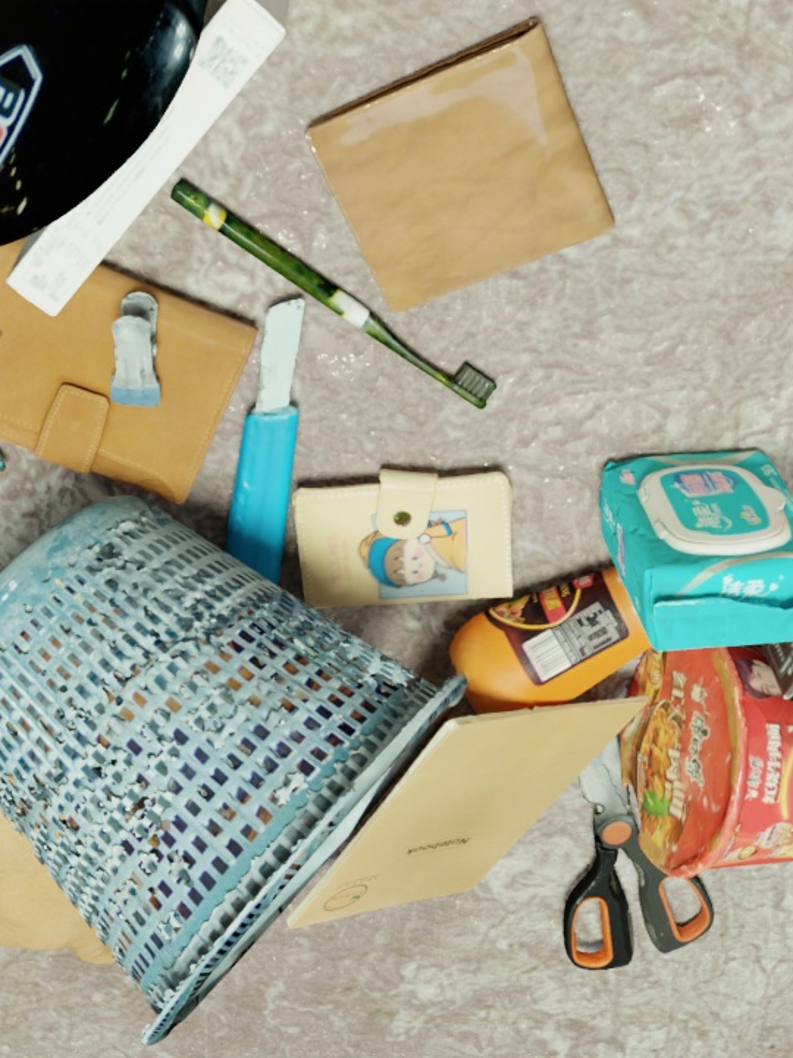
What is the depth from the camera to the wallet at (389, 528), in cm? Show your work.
Edge pixels: (296, 541), (510, 530)
Actual size across the view ≈ 11.5 cm
Size in the image = √((510 - 296)² + (541 - 530)²) = 214 px
Focal length ≈ 1350 px
Distance from the camera = focal length · actual size / size in the image = 1350 · 11.5 / 214 = 72.5 cm
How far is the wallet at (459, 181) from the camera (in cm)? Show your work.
Edge pixels: (346, 222), (578, 122)
Actual size across the view ≈ 11.5 cm
Size in the image = √((578 - 346)² + (222 - 122)²) = 253 px
Distance from the camera = focal length · actual size / size in the image = 1350 · 11.5 / 253 = 61.4 cm
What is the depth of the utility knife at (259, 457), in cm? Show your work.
Edge pixels: (285, 299), (252, 569)
Actual size across the view ≈ 14.1 cm
Size in the image = √((285 - 252)² + (569 - 299)²) = 272 px
Distance from the camera = focal length · actual size / size in the image = 1350 · 14.1 / 272 = 70.0 cm
